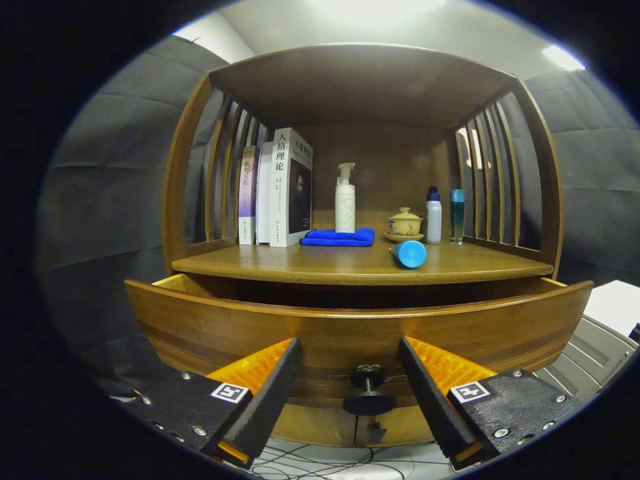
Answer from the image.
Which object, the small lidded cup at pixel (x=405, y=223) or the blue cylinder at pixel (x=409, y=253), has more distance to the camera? small lidded cup
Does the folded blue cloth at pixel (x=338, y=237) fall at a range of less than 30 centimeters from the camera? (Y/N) N.
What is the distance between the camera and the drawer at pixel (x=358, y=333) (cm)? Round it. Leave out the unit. 13
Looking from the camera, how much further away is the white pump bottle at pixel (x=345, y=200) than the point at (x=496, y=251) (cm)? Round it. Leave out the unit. 15
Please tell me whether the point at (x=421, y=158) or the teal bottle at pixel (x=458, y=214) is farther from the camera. point at (x=421, y=158)
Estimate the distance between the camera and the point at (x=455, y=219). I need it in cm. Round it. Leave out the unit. 42
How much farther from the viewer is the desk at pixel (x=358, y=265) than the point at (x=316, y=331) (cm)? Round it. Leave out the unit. 11
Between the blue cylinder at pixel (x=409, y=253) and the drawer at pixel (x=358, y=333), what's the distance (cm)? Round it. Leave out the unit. 12
